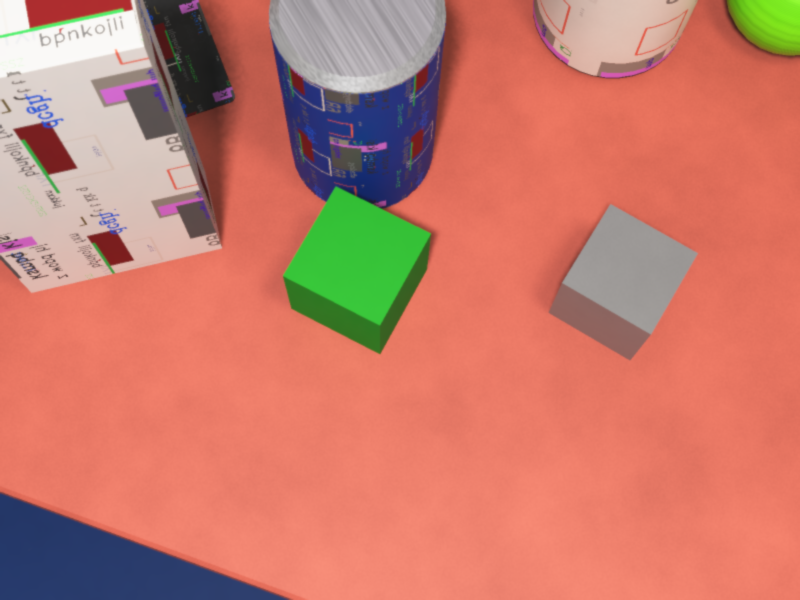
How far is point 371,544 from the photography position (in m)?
0.48

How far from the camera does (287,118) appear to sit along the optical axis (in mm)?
479

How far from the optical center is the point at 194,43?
552mm

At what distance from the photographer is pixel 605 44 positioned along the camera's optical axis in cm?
51.8

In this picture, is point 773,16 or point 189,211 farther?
point 773,16

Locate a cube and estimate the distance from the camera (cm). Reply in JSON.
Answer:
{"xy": [357, 269], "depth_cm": 47.0}

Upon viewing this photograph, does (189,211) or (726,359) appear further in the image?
(726,359)

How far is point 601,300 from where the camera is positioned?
1.545ft

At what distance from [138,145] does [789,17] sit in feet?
0.97

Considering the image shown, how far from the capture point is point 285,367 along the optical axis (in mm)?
504

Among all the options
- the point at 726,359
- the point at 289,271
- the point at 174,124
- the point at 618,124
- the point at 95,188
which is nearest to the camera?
the point at 174,124

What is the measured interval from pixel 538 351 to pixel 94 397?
0.20 m

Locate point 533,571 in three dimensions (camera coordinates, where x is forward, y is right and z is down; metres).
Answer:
(0.478, 0.056, 0.114)

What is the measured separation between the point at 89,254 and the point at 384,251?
0.419 feet

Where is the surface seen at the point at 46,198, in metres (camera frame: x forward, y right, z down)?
(0.429, -0.133, -0.038)

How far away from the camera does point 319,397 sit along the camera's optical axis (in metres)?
0.50

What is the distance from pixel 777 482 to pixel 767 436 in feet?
0.07

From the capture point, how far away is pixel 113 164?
418 millimetres
